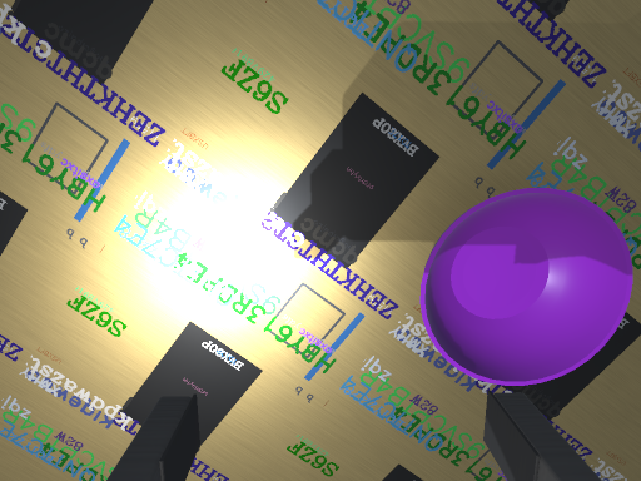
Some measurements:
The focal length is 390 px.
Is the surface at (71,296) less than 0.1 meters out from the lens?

no

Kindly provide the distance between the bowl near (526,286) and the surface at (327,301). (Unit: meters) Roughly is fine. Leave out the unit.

0.14

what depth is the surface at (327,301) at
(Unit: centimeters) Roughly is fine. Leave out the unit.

29

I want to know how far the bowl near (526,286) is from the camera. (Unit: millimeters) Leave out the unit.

277

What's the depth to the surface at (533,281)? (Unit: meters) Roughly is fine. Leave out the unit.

0.28

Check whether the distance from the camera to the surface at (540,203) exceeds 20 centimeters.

yes

